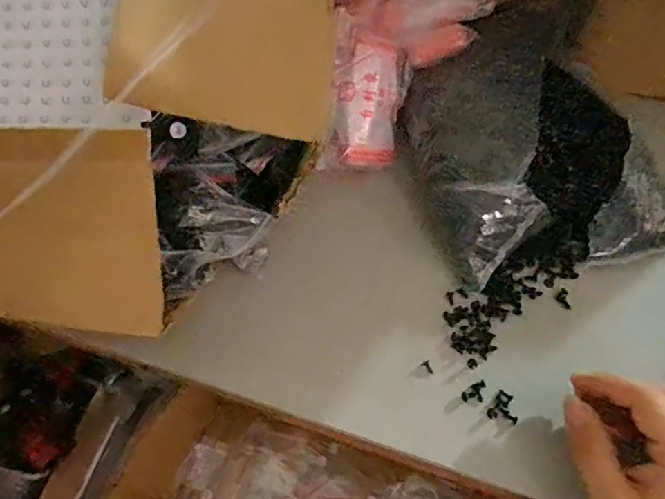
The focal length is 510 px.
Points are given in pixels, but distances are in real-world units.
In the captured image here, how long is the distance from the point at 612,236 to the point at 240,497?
376mm

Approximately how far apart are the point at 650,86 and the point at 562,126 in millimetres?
97

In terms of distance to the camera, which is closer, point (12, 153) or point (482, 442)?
point (12, 153)

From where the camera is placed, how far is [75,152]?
277 millimetres

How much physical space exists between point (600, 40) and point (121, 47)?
1.130ft

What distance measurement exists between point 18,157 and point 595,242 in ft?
1.209

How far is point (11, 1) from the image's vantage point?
0.312 m

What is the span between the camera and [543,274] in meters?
0.373

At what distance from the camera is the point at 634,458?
10.92 inches

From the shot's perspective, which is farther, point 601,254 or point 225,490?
point 225,490

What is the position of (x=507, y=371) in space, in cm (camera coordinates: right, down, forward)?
(11.8, 8.2, 34.7)

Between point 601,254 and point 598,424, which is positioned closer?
point 598,424

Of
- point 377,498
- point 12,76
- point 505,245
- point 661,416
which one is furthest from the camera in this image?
point 377,498

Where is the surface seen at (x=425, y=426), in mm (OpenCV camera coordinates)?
(61, 115, 335)

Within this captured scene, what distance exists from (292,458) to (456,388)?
21.4cm

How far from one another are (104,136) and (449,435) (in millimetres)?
272

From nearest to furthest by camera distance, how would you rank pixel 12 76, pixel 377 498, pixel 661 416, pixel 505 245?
pixel 661 416
pixel 12 76
pixel 505 245
pixel 377 498

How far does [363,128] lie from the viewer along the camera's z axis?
0.393 m

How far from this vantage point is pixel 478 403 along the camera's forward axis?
33.5 cm

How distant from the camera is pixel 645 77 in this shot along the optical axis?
39.7 centimetres

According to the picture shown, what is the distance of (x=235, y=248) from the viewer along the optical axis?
14.11 inches

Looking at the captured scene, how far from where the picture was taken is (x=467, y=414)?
332 millimetres

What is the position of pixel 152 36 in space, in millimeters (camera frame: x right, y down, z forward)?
(-97, -115, 277)
